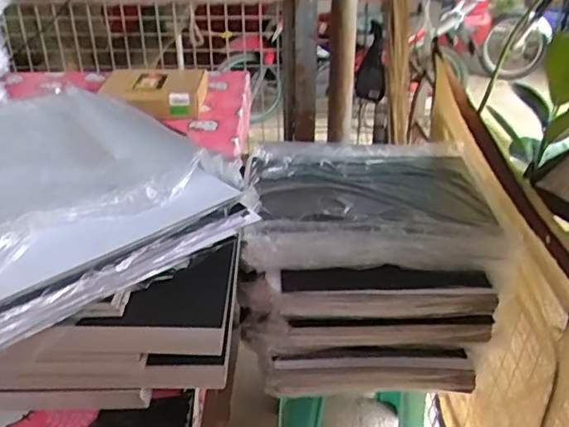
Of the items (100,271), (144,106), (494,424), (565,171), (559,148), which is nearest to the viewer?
(100,271)

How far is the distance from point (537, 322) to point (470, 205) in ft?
0.912

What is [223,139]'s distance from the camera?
143.8 centimetres

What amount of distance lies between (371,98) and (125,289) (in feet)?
5.329

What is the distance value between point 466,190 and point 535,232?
0.274 metres

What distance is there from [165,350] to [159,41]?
157.6 cm

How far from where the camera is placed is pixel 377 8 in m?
1.982

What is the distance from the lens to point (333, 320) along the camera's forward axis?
3.455 feet

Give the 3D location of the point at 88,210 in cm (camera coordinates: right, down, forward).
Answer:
(-22.8, -0.3, 65.3)

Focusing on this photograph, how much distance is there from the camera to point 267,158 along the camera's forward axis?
4.561ft

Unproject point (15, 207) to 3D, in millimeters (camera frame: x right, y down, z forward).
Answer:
(-317, -7, 661)

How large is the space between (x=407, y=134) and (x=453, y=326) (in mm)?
1326

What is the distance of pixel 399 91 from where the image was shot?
6.874ft

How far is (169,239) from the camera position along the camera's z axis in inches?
25.27

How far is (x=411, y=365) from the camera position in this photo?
44.08 inches

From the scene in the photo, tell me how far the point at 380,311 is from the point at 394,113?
1.259m

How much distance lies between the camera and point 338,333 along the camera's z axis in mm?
1073

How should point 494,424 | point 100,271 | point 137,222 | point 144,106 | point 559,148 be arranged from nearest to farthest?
point 100,271 → point 137,222 → point 494,424 → point 144,106 → point 559,148

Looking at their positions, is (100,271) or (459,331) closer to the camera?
(100,271)

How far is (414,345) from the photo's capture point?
1.117 meters

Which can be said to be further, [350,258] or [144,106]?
[144,106]

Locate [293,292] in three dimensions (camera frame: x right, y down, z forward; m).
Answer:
(0.016, 0.141, 1.013)

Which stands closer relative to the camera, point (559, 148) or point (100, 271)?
point (100, 271)
